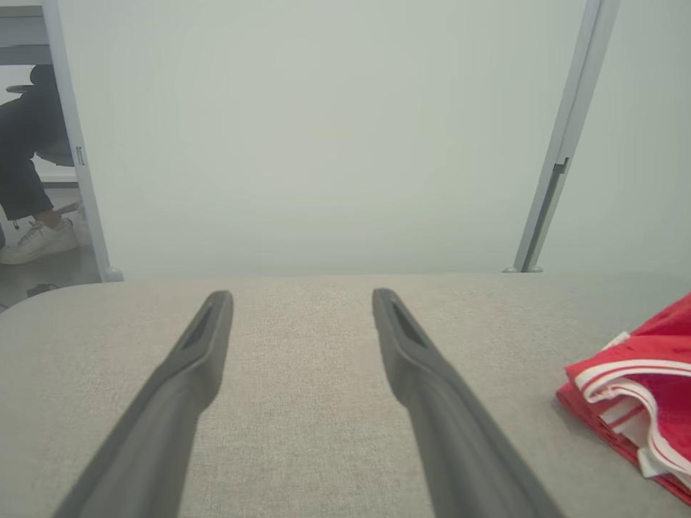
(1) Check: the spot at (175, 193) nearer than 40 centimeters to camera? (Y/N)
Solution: N
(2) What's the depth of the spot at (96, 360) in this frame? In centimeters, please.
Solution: 29.7 centimeters
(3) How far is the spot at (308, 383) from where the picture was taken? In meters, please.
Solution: 0.295 meters
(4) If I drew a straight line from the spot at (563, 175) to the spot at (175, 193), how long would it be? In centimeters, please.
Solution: 85.5 centimeters
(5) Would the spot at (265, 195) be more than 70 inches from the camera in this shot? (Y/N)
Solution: N
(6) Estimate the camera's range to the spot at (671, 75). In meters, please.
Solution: 0.813 meters
